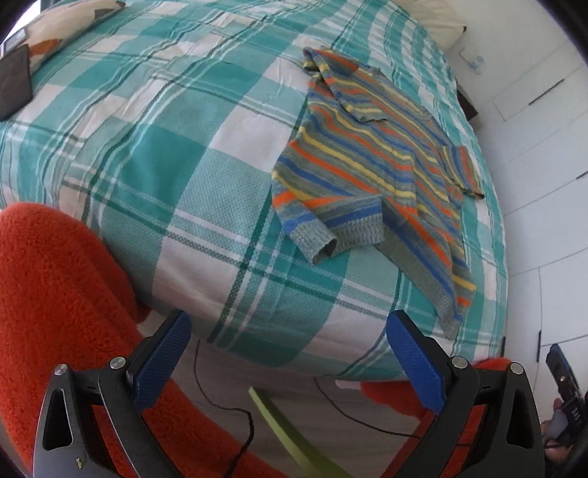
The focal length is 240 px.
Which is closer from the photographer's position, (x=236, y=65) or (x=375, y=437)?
(x=236, y=65)

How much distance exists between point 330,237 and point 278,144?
0.127 metres

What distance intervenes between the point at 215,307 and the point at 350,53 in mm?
568

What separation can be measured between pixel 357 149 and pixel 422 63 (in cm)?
98.4

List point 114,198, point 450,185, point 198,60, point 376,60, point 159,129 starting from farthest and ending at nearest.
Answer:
point 376,60, point 450,185, point 198,60, point 159,129, point 114,198

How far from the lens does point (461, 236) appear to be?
346 mm

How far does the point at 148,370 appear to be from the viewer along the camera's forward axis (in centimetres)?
6.2

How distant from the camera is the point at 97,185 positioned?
163 millimetres

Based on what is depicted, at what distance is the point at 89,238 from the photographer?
0.148 metres

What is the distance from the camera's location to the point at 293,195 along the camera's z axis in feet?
0.692

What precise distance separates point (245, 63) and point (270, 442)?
948mm

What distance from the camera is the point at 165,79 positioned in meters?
0.219

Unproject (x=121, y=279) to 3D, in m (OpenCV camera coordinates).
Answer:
(-0.163, 0.037, 0.178)

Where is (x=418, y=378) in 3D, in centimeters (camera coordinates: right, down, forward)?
(4.8, 5.3, 6.9)

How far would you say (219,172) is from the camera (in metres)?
0.213

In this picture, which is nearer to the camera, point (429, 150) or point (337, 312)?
point (337, 312)

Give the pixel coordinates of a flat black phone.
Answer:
(13,82)

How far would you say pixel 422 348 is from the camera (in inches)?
2.87
